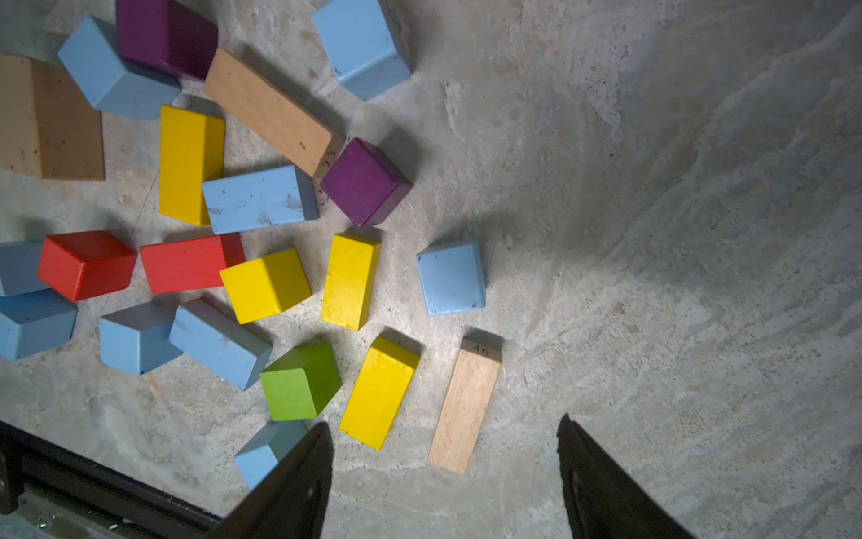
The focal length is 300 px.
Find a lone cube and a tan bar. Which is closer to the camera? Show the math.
Lone cube: at (451, 277), depth ~ 14.9 cm
Tan bar: at (466, 401), depth ~ 17.7 cm
Compare the depths: 14.9 < 17.7
Answer: lone cube
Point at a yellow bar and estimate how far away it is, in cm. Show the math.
Pixel: (349, 280)
Edges: (341, 326), (358, 237)
Size in pixels = sqrt((358 - 341)**2 + (326 - 237)**2) = 91 px
True size ~ 5.2 cm
Depth = focal length * true size / size in pixels = 300 * 5.2 / 91 = 17.1 cm
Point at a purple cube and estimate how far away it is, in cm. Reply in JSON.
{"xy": [366, 182], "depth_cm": 14.7}
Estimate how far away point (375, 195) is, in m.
0.148
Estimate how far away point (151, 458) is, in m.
0.245
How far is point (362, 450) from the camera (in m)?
0.213
